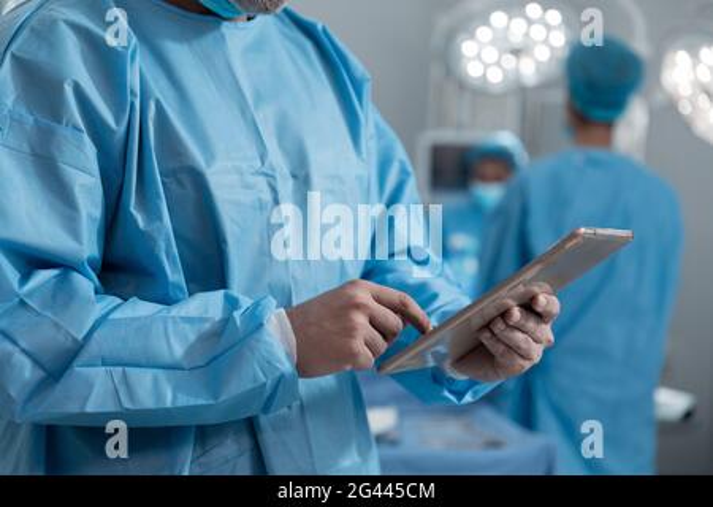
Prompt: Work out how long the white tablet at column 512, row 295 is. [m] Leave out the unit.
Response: 0.3

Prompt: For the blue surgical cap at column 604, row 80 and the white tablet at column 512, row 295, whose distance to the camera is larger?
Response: blue surgical cap

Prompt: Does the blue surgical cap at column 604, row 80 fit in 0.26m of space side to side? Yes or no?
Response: Yes

